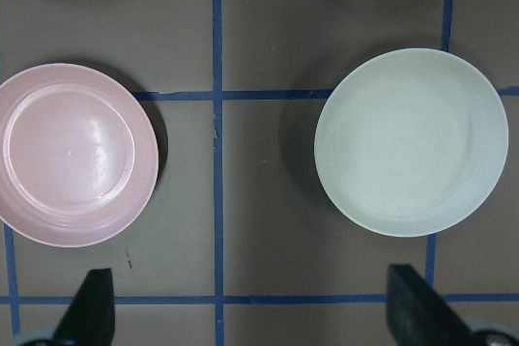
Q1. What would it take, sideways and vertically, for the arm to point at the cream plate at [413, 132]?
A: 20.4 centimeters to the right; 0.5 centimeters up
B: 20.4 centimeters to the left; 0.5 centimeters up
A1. A

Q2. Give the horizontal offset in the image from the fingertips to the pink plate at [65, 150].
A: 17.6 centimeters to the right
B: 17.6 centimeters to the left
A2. B

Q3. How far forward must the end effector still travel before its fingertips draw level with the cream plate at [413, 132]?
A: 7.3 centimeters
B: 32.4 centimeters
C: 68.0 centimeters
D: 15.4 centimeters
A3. B

